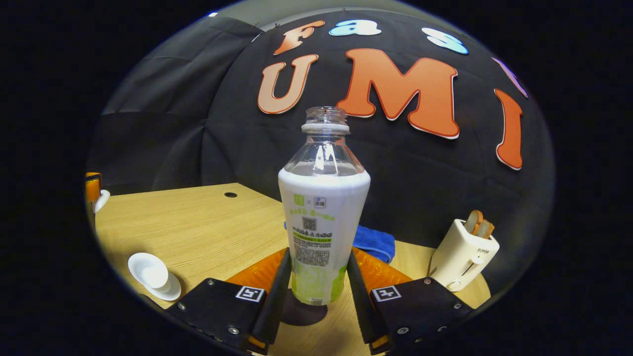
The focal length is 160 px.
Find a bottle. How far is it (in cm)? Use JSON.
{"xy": [324, 177], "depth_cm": 8.3}
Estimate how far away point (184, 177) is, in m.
0.63
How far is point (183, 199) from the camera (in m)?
0.38
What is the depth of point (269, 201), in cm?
56.2
